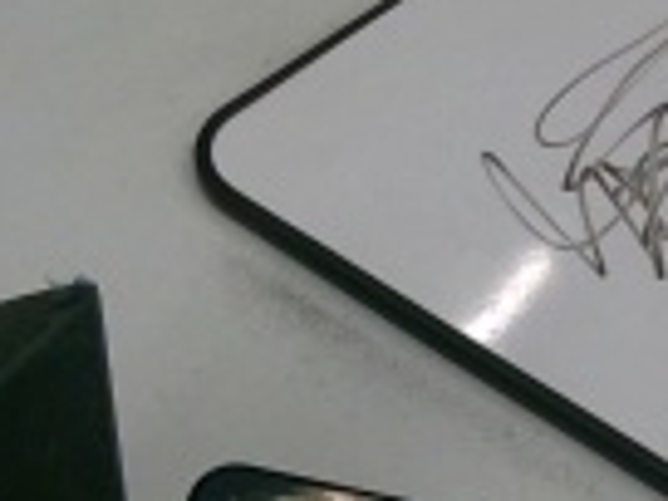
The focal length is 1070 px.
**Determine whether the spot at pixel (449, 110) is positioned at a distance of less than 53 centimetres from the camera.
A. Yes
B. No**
A. Yes

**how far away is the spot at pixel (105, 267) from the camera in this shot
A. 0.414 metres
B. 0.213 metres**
B. 0.213 metres

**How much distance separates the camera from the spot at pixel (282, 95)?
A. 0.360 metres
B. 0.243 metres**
B. 0.243 metres

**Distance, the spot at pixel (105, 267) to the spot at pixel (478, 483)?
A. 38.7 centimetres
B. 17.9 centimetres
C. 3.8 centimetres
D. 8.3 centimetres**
D. 8.3 centimetres

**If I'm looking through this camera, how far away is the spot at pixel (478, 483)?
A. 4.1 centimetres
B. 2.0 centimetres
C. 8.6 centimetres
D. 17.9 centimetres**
D. 17.9 centimetres

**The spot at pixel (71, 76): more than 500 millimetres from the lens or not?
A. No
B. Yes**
A. No

